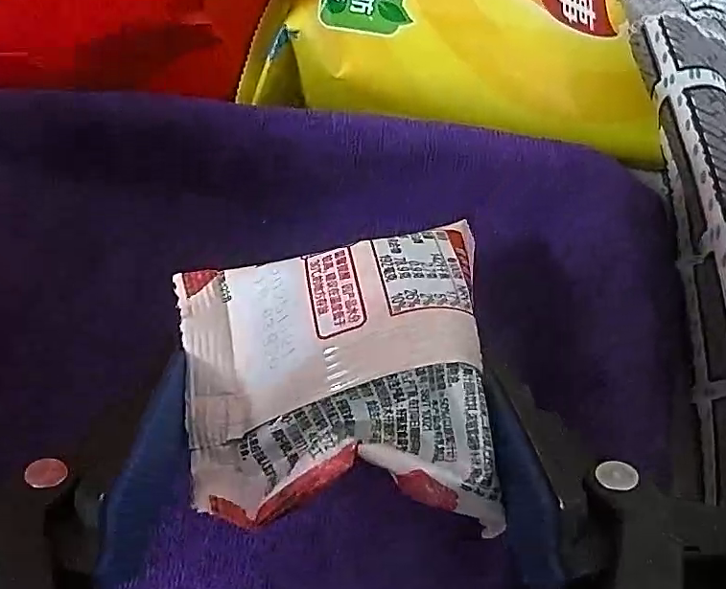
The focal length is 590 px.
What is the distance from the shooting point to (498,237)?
0.16 metres

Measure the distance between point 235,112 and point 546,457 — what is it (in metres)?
0.13

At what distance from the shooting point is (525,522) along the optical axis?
82 millimetres

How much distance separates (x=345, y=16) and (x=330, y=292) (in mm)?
98

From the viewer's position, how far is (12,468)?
0.494 ft

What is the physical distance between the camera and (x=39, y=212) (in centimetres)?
18.0

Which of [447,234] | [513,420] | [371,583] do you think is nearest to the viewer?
[513,420]

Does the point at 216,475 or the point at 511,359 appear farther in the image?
the point at 511,359

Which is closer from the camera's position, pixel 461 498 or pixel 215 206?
pixel 461 498

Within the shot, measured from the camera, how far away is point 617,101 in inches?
6.69

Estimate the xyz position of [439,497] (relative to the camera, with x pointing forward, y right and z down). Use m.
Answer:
(0.096, 0.013, 0.035)

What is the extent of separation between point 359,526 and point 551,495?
0.263 feet

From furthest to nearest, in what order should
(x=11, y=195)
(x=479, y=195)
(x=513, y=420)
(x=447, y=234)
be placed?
1. (x=11, y=195)
2. (x=479, y=195)
3. (x=447, y=234)
4. (x=513, y=420)

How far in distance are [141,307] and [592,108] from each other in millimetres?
152

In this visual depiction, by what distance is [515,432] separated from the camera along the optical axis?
92 millimetres

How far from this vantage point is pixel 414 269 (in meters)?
0.11

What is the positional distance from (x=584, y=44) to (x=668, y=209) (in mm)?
60

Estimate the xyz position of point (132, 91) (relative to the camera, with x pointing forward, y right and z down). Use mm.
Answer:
(163, -71, -61)

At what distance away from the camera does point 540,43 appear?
168mm

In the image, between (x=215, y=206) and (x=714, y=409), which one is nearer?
(x=714, y=409)

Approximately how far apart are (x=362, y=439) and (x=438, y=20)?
0.424 ft

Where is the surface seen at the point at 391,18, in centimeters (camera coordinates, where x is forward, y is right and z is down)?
(16.5, 0.9, -8.3)

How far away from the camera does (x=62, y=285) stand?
0.17m
